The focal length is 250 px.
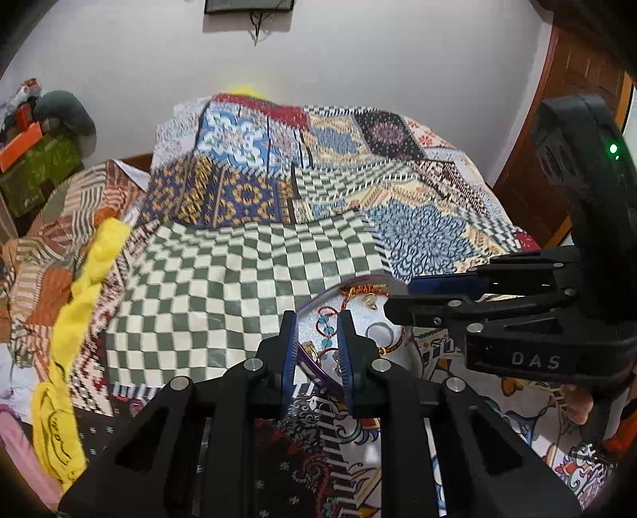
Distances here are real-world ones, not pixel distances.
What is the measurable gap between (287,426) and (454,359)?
13.6cm

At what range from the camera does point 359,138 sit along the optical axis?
1.896 feet

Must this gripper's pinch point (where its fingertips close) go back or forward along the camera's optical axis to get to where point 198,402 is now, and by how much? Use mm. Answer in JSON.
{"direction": "back", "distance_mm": 69}

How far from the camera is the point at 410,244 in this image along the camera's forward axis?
24.7 cm

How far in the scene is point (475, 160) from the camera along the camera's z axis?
1.588m

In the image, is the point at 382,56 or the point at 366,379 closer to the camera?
the point at 366,379

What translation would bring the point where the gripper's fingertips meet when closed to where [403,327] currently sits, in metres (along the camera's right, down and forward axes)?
(0.064, 0.019, 0.042)

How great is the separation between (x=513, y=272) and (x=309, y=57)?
126.9 cm

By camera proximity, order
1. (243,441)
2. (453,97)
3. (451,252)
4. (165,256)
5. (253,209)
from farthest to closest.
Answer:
(453,97)
(253,209)
(451,252)
(165,256)
(243,441)

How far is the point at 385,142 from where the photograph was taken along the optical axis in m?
0.568

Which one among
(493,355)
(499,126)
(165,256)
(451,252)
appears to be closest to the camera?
(493,355)

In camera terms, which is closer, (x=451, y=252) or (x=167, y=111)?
(x=451, y=252)

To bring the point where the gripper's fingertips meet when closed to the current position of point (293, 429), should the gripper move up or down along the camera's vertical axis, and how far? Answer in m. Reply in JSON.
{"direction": "down", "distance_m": 0.084}

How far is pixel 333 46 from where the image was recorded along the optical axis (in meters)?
0.873

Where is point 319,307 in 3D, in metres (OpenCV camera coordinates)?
(0.001, 0.037, 0.177)

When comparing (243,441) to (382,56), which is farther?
(382,56)

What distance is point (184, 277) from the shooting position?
0.186 meters

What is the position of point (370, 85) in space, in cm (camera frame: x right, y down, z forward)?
(27.9, -92.8, 106.7)

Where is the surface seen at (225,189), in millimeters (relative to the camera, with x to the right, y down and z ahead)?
(-131, -93, 315)

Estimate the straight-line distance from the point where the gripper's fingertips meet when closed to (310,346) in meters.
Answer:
0.036

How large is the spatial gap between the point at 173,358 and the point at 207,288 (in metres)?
0.064

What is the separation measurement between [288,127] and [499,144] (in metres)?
1.964

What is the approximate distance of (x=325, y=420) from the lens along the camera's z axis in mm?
144

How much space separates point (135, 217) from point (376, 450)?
507 mm

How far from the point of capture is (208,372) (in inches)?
5.78

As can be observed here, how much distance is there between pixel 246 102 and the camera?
46.2 cm

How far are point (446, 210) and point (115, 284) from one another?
40.8cm
